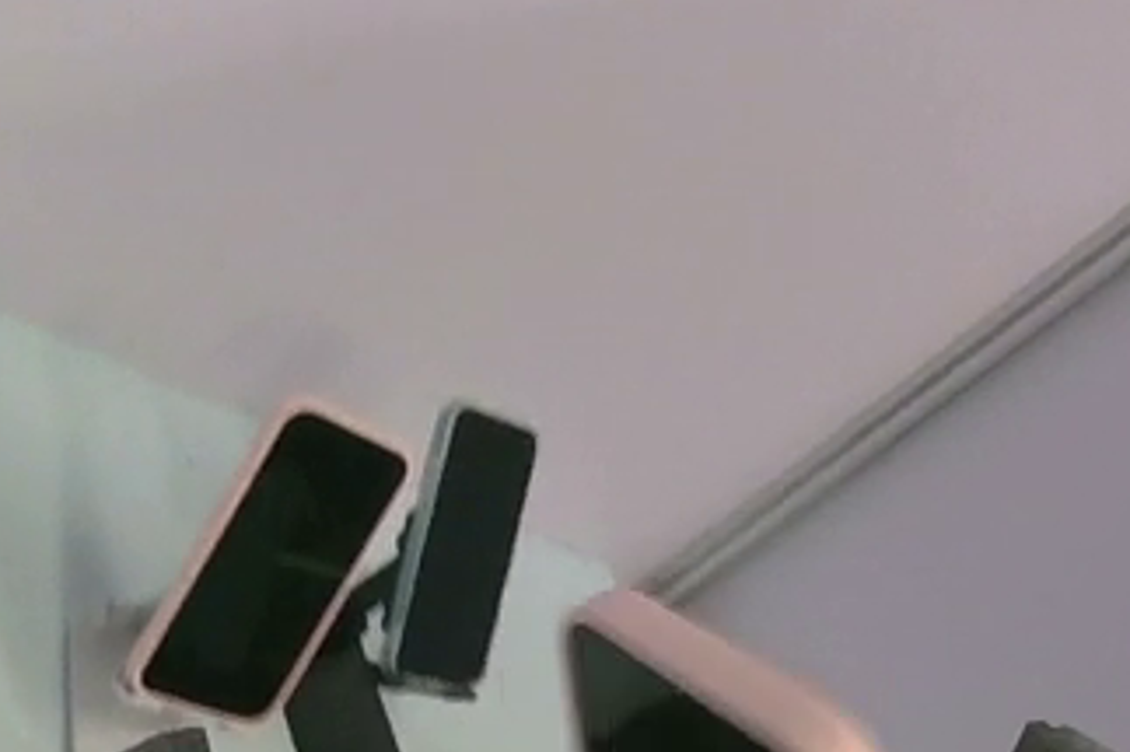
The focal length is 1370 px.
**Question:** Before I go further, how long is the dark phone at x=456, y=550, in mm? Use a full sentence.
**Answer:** End to end, the dark phone at x=456, y=550 spans about 144 millimetres.

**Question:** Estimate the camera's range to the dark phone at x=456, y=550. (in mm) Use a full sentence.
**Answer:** The distance from the camera to the dark phone at x=456, y=550 comes out to 720 millimetres.

